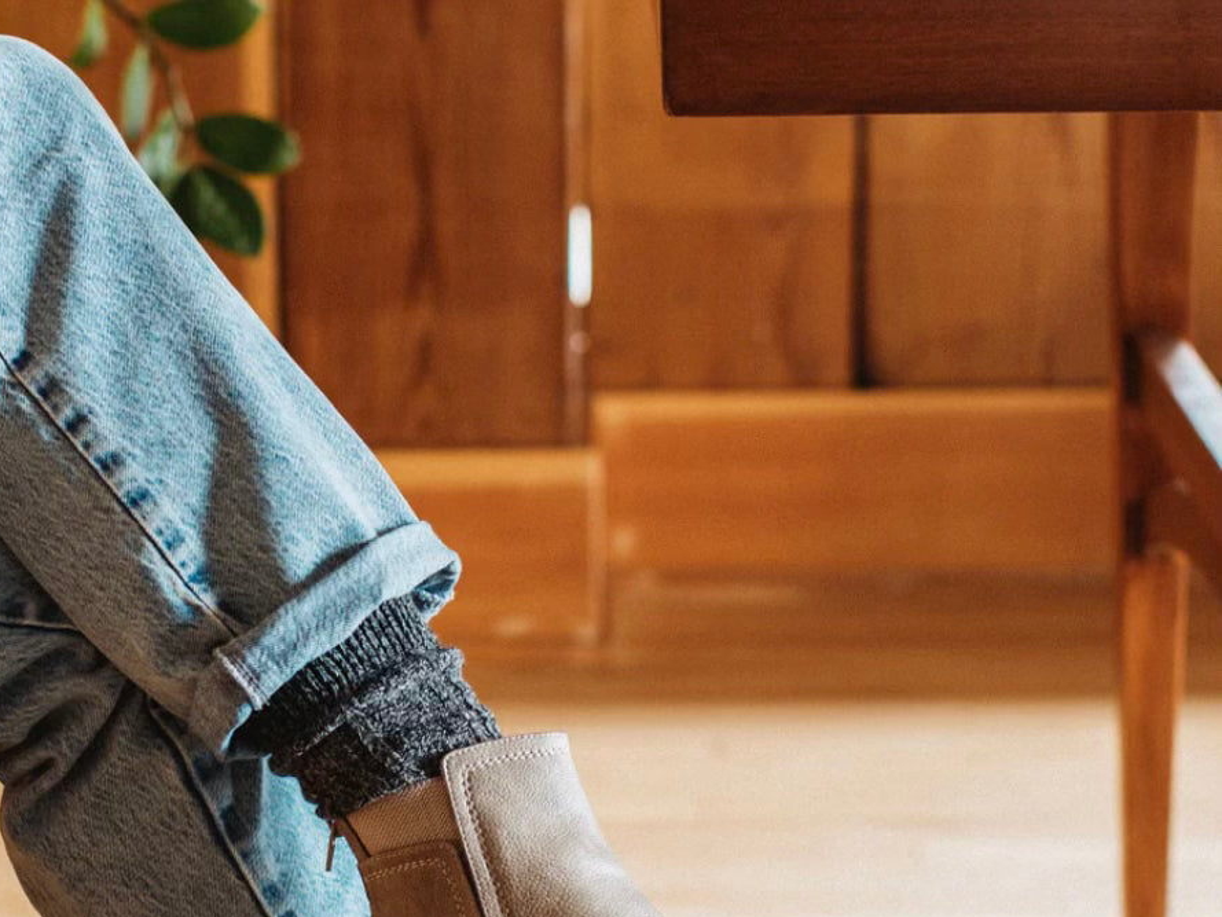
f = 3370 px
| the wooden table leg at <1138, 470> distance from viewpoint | 2.54 m |
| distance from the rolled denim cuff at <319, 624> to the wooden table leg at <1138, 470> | 1.21 m |
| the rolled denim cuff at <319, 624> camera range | 1.51 m |
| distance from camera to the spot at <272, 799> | 1.58 m |
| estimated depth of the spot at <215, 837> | 1.56 m |
